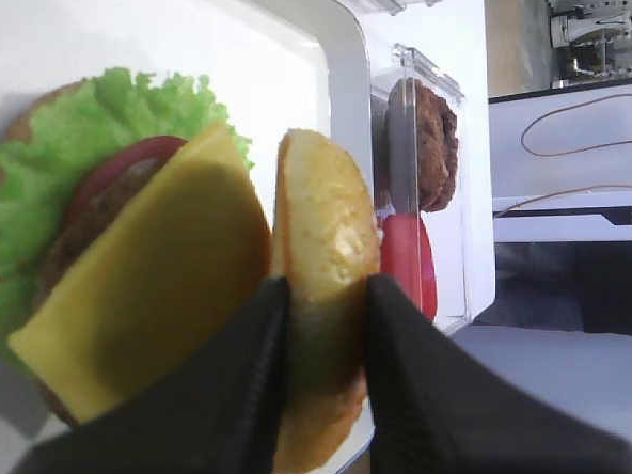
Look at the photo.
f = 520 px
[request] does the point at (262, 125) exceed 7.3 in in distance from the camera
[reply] Yes.
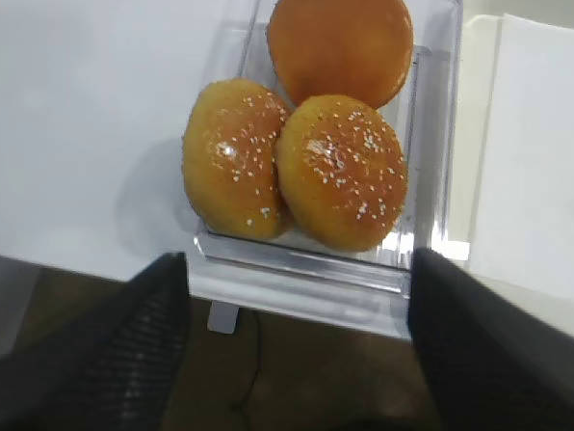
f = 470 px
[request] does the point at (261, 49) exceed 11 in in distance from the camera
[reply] Yes.
